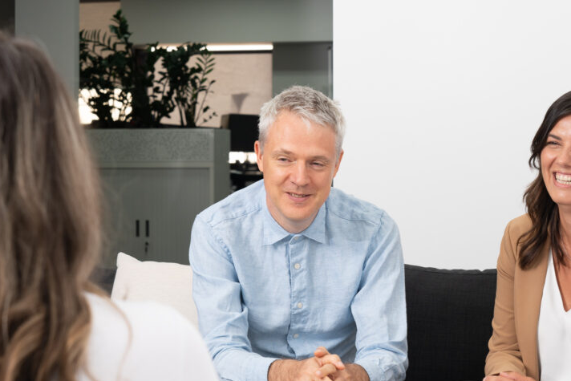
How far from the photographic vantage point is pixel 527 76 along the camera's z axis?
2.96 m

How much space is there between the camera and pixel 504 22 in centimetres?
297

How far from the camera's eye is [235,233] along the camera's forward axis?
7.08 feet

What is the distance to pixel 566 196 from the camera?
200 centimetres

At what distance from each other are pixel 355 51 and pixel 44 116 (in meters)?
2.46

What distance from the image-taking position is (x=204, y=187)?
4.69 meters

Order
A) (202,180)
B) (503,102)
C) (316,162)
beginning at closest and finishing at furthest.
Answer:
(316,162)
(503,102)
(202,180)

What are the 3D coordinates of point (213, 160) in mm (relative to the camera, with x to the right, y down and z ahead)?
(-410, -174, 4632)

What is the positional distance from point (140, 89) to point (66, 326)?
13.4ft

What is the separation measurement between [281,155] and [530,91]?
1.31m

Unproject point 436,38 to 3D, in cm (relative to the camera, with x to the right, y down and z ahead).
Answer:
(57, -58, 304)

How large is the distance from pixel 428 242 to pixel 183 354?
93.4 inches

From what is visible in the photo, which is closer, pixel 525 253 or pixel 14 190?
pixel 14 190

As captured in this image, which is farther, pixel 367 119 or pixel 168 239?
pixel 168 239

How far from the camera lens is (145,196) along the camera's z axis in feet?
15.8

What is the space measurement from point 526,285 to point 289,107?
77 cm

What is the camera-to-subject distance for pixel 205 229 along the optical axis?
216 centimetres

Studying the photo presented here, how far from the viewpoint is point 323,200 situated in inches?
82.4

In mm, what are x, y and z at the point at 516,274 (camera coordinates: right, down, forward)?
(614, 224, 2117)

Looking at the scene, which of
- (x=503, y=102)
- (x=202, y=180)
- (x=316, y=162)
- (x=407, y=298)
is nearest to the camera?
(x=316, y=162)

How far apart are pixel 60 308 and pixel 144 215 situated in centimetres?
412

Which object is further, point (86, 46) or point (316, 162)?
point (86, 46)

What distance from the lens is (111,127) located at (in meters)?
4.79
